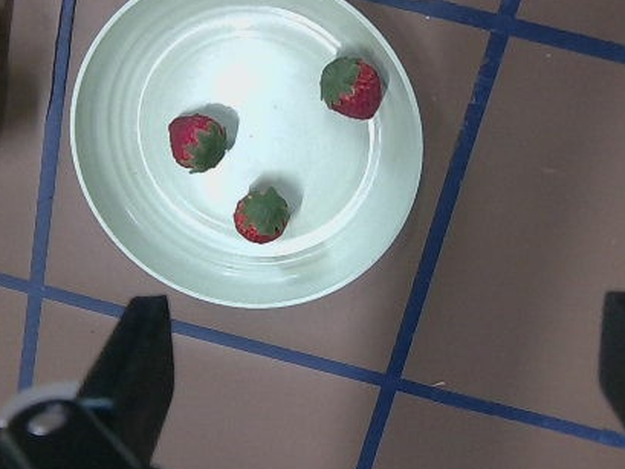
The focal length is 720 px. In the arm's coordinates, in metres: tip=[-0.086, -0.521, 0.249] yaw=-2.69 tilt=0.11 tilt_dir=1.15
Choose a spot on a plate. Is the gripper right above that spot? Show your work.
Plate: pixel (226, 42)
Going straight down, the gripper lands at: (402, 89)
Gap right in the image ~ -0.098 m
Gap up in the image ~ 0.023 m
Image right, in the arm's axes = (cos(yaw), sin(yaw)) = (cos(-2.69), sin(-2.69)) = (-0.900, -0.436)
Image up, in the arm's axes = (-sin(yaw), cos(yaw)) = (0.436, -0.900)
Move = gap right * image right + gap up * image up = -0.098 * (-0.900, -0.436) + 0.023 * (0.436, -0.900) = (0.098, 0.022) m
New position = tip + move = (-0.086, -0.521) + (0.098, 0.022) = (0.012, -0.499) m
Distance to move = sqrt(0.098**2 + 0.022**2) = 0.100 m
Lined up (within 0.02 m)? 0.100 >= 0.02, so no
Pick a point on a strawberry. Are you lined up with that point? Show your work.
Strawberry: pixel (349, 80)
Going straight down, the gripper lands at: (402, 89)
Gap right in the image ~ -0.028 m
Gap up in the image ~ 0.007 m
Image right, in the arm's axes = (cos(yaw), sin(yaw)) = (cos(-2.69), sin(-2.69)) = (-0.900, -0.436)
Image up, in the arm's axes = (-sin(yaw), cos(yaw)) = (0.436, -0.900)
Move = gap right * image right + gap up * image up = -0.028 * (-0.900, -0.436) + 0.007 * (0.436, -0.900) = (0.028, 0.006) m
New position = tip + move = (-0.086, -0.521) + (0.028, 0.006) = (-0.058, -0.515) m
Distance to move = sqrt(0.028**2 + 0.006**2) = 0.029 m
Lined up (within 0.02 m)? 0.029 >= 0.02, so no
